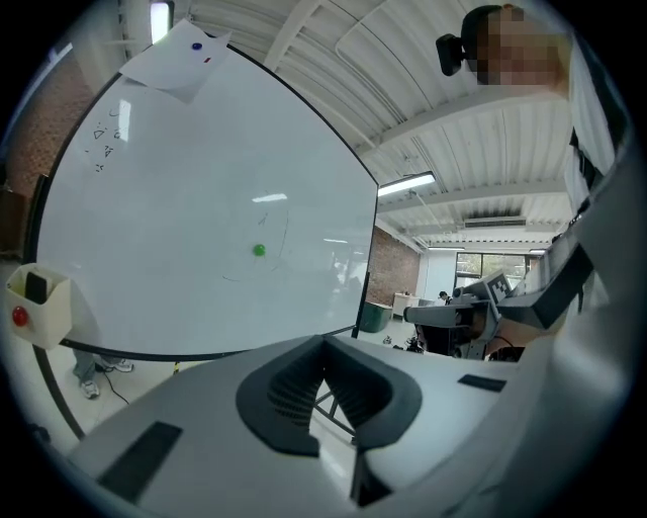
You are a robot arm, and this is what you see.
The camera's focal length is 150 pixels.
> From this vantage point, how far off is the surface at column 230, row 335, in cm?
33.4 centimetres.
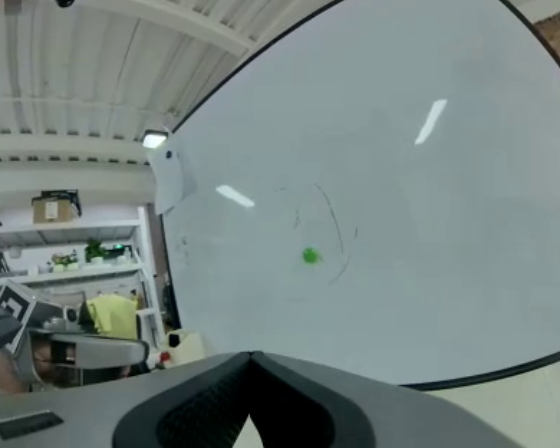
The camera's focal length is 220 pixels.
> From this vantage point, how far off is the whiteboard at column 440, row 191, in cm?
32.7 centimetres.
